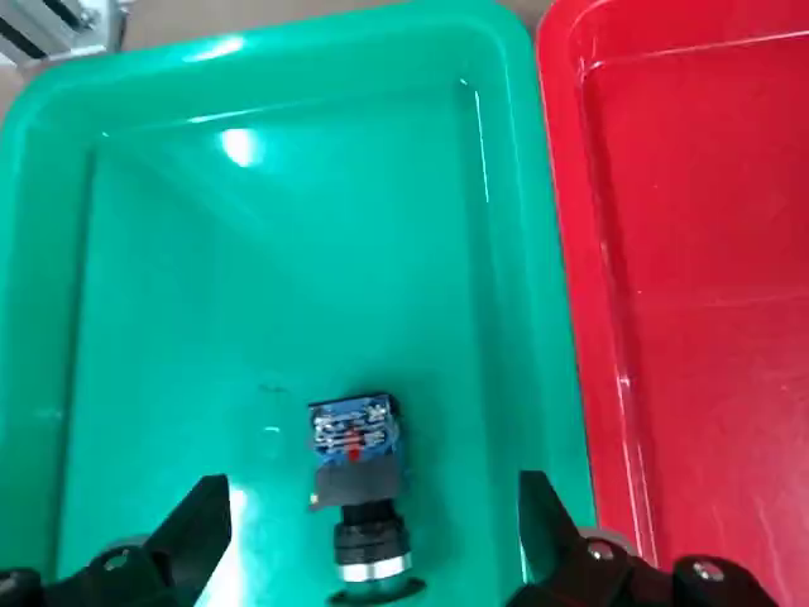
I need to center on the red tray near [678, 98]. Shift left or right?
Easy: right.
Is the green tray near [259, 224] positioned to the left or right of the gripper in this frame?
Hmm, left.
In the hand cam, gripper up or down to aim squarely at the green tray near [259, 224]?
Should be up.
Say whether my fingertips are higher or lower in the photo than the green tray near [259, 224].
In the photo, the fingertips appear lower than the green tray near [259, 224].
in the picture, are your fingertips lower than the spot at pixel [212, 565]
No.
